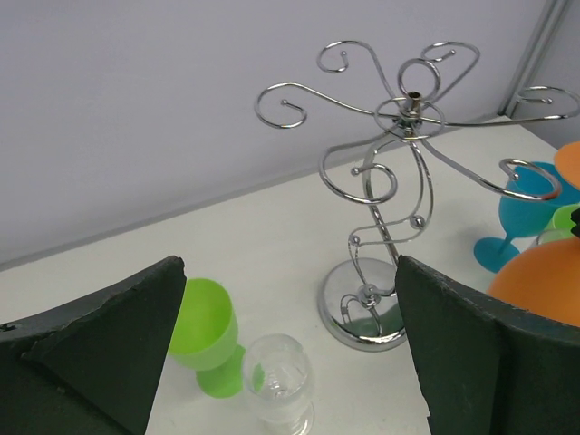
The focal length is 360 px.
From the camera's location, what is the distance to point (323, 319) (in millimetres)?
516

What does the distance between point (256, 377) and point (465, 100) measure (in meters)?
0.782

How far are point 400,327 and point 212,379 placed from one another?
26.3cm

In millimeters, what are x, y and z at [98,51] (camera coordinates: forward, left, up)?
(468, 256, 226)

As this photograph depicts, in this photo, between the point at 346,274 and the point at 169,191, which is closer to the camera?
the point at 346,274

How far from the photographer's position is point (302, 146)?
719 mm

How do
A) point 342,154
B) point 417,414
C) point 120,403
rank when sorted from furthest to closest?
point 342,154, point 417,414, point 120,403

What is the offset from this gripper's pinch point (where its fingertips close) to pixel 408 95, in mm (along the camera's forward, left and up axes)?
(129, -93, 117)

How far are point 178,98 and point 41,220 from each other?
12.76 inches

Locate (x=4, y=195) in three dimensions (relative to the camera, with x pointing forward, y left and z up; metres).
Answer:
(0.553, 0.450, 0.041)

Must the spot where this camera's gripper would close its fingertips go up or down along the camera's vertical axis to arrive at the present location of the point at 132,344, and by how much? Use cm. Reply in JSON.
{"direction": "down", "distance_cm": 1.8}

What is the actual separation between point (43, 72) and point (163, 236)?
301 mm

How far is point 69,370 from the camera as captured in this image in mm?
73

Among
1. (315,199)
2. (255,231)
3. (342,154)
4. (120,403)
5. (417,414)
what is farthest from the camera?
(342,154)

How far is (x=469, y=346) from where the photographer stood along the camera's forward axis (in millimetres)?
87

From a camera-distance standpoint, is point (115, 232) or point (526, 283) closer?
point (526, 283)

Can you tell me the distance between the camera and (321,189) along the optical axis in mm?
698

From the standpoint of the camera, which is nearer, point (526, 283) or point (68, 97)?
point (526, 283)

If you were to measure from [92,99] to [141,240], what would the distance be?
248 millimetres

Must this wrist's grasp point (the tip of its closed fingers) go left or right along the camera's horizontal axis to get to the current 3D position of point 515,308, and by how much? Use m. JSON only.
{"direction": "right", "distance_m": 0.058}

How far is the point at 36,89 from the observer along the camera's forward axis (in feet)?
1.545

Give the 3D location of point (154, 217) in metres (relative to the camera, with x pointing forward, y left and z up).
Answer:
(0.691, 0.265, 0.008)

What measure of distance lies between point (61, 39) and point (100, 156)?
17.8 centimetres

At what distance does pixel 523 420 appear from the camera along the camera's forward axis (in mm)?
70

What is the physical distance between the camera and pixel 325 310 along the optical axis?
0.517 m

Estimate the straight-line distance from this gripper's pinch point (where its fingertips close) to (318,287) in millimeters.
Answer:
417

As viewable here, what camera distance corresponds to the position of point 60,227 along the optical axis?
0.630 m
